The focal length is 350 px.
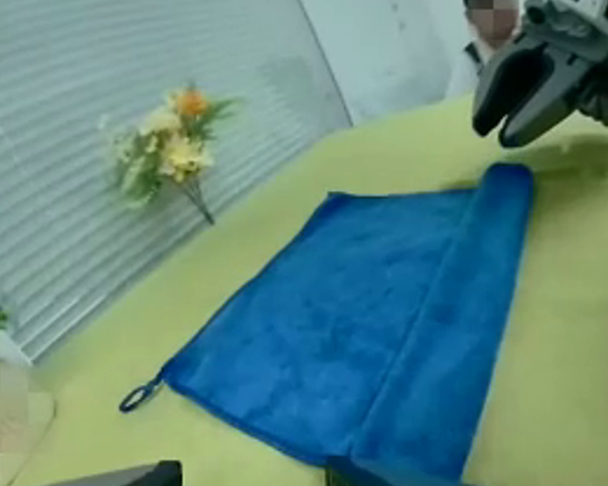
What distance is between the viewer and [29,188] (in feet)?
1.255

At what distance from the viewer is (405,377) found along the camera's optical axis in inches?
6.53

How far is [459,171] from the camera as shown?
391 millimetres

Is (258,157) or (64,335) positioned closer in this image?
(64,335)

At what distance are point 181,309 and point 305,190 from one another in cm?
28.9

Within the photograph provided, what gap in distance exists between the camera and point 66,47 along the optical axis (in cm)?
43.4

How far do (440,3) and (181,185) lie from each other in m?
2.840

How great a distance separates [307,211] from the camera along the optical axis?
0.461m

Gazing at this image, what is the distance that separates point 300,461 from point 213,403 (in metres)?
0.073

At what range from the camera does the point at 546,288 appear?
0.192m

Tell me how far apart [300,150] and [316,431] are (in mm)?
785

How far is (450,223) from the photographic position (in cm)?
29.7

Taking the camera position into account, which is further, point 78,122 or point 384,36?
point 384,36

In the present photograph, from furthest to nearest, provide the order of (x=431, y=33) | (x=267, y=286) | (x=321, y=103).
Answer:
(x=431, y=33), (x=321, y=103), (x=267, y=286)

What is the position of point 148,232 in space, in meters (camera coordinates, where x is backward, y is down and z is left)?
(-0.527, -0.021, 0.245)

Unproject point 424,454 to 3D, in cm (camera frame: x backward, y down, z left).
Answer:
(-13.1, 8.7, -5.3)

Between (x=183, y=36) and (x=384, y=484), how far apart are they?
2.470 ft

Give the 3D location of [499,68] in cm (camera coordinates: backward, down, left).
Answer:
(-31.8, -17.1, -19.1)

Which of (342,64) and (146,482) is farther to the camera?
(342,64)

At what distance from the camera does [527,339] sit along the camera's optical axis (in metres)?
0.166

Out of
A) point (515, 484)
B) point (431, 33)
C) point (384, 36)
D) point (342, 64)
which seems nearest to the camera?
point (515, 484)

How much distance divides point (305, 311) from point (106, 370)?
204mm

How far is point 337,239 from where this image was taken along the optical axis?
0.333 metres
